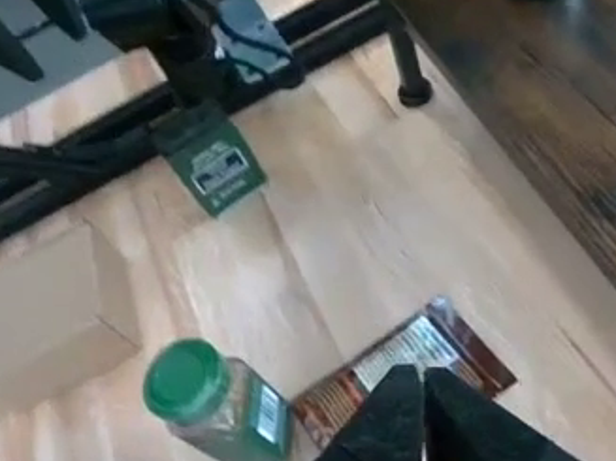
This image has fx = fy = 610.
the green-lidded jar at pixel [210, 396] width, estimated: 2.1 in.
